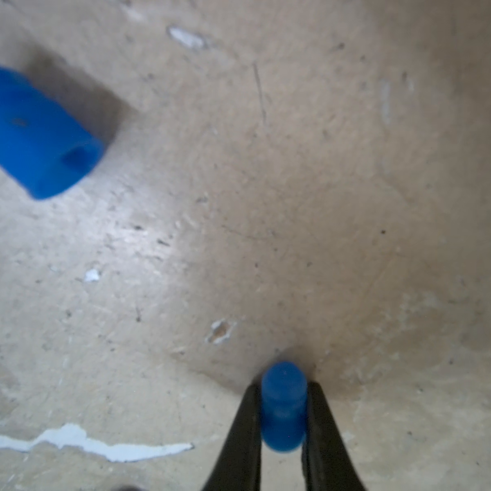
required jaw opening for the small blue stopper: 1.3 centimetres
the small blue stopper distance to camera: 7.9 centimetres
